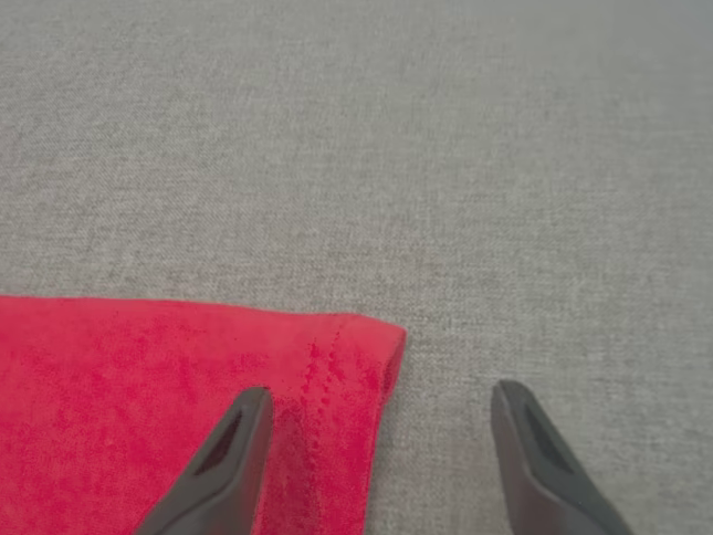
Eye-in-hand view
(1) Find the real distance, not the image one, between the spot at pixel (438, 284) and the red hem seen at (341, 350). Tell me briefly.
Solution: roughly 1.2 in
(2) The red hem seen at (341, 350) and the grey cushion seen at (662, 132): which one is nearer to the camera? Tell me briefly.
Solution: The red hem.
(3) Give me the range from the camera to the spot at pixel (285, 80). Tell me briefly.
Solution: About 7.5 in from the camera.
